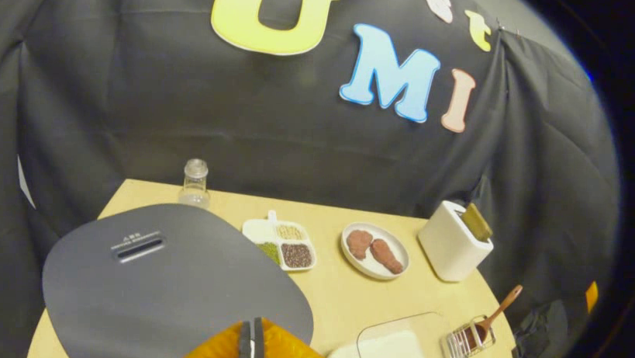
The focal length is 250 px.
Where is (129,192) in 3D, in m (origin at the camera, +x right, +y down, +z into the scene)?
(-0.538, 0.033, 0.567)

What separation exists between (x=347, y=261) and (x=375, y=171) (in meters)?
0.435

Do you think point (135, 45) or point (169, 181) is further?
point (169, 181)

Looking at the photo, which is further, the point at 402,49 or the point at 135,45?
the point at 402,49

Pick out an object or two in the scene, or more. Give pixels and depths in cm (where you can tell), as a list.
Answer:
- wooden table (344, 298): 49.9 cm
- spoon (495, 313)
- small bottle (194, 182): 44.0 cm

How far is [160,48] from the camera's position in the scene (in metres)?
0.472

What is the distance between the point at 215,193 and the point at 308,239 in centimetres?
32.7

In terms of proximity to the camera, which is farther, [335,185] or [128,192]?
[335,185]

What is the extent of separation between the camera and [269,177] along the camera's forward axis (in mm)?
796

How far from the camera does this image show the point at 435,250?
721mm

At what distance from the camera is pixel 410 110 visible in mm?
838

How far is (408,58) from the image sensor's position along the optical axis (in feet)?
2.401

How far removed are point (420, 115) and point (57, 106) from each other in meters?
1.203

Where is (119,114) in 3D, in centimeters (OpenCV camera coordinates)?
(-53.1, -22.9, 50.9)

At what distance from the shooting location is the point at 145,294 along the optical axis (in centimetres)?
14.8

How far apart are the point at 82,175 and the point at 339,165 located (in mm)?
863

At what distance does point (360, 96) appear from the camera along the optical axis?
0.752 meters

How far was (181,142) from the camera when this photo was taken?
2.061 feet
